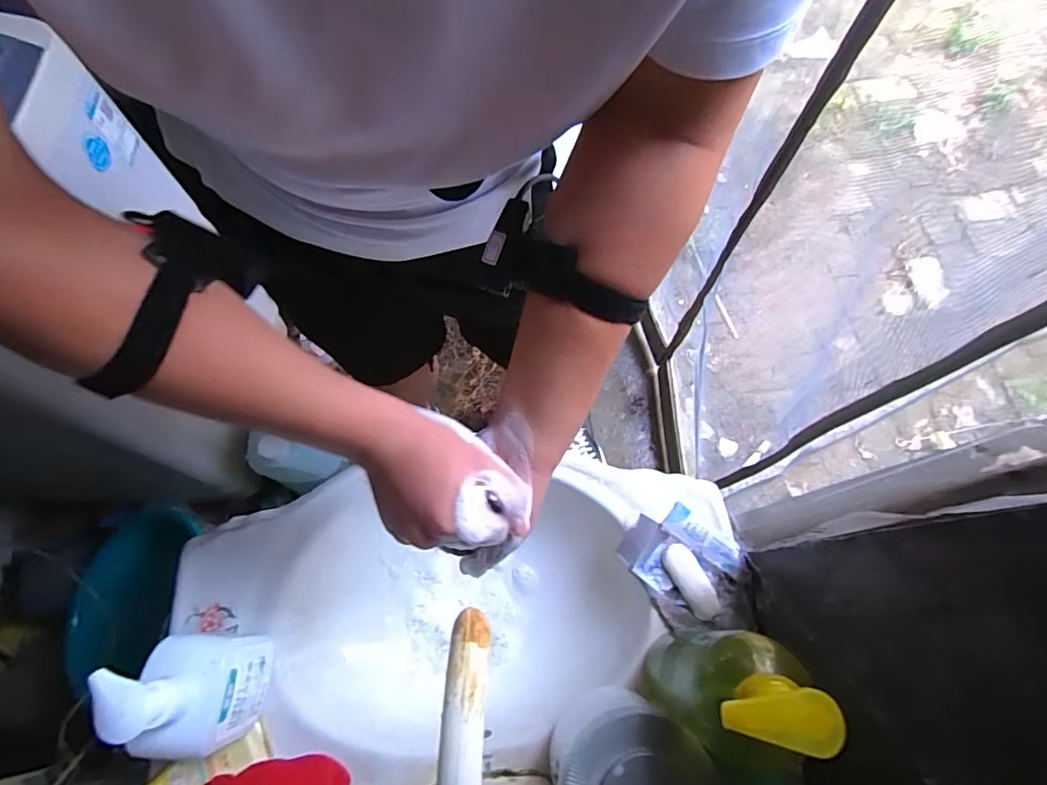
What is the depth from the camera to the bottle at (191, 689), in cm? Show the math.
Opposite edges: (87, 682), (269, 682)
Physical span parallel to the image plane ≈ 14.3 cm
Apparent span = 269 - 87 = 182 px
Focal length ≈ 510 px
Distance from the camera = focal length · physical span / apparent span = 510 · 14.3 / 182 = 40.1 cm
